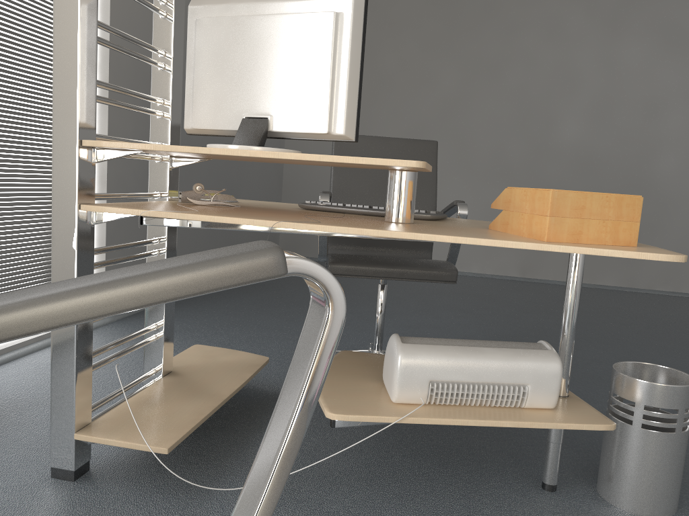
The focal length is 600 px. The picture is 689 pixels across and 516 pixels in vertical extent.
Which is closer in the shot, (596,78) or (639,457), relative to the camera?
(639,457)

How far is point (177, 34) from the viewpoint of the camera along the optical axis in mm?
1890

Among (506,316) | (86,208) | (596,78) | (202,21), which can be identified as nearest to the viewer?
(86,208)

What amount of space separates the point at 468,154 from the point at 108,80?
3.60m

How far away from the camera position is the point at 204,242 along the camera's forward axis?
4.33 m

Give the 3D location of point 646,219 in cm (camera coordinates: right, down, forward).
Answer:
(277, -35, 547)

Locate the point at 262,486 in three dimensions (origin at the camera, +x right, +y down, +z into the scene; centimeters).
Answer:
(-6, 17, 43)

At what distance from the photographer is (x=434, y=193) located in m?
2.69

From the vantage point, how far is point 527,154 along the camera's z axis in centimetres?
560

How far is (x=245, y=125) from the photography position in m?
1.54

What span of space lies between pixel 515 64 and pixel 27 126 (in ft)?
14.3

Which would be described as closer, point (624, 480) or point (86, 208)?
point (86, 208)

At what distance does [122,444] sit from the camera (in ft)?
4.98

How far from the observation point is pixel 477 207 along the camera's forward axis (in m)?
5.74

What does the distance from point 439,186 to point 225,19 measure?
4406mm

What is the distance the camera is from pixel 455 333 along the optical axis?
3.46 metres

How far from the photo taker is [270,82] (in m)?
1.53

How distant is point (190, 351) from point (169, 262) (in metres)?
2.01

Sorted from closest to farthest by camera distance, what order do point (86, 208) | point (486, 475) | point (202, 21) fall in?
point (86, 208), point (202, 21), point (486, 475)

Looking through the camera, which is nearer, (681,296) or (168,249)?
(168,249)

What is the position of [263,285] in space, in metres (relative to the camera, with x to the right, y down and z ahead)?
(-0.61, 0.21, 4.52)

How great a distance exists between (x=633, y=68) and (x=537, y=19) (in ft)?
3.17

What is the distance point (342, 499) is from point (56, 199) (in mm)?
1063
